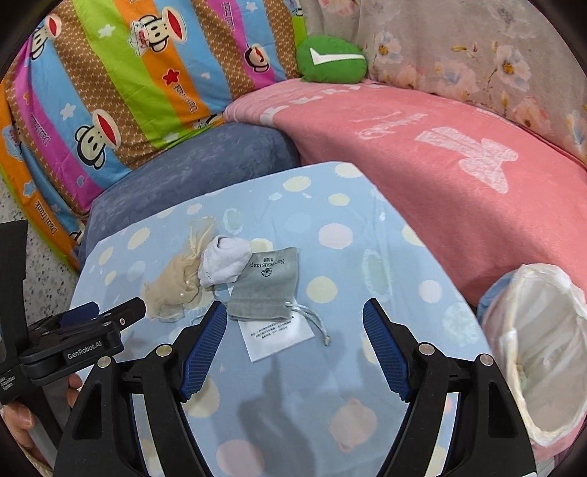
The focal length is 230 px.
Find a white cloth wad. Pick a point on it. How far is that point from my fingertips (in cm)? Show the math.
Where the fingertips would meet: at (296, 309), depth ≈ 12.9 cm
White cloth wad: at (224, 264), depth ≈ 25.1 cm
Ahead = object depth − fingertip depth = 25.1 − 12.9 = 12.2 cm
Right of the fingertips ≈ -8.2 cm
Down from the fingertips ≈ -1.6 cm
Distance = √(ahead² + right² + down²) = √(12.2² + (-8.2)² + (-1.6)²) = 14.8 cm
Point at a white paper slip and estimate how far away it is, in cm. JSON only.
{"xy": [279, 336], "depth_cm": 22.0}
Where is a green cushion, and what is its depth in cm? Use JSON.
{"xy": [330, 59], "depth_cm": 81.4}
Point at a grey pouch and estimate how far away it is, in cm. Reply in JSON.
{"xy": [266, 284], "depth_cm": 25.6}
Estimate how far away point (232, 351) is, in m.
0.215
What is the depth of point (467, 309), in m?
0.195
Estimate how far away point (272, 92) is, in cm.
81.3
